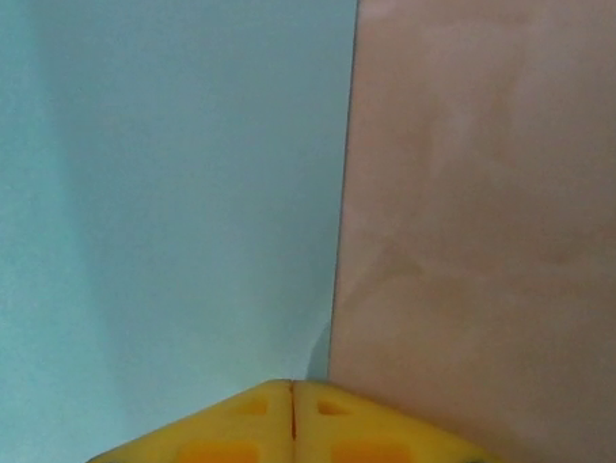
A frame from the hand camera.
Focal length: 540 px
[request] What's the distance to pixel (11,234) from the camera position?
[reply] about 11.9 cm
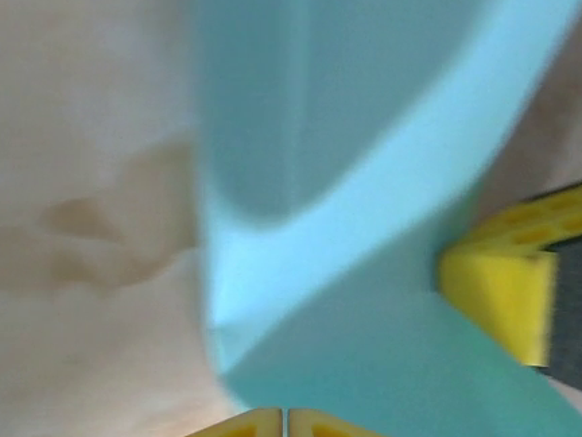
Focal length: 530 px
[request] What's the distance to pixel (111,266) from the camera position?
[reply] about 10.8 cm
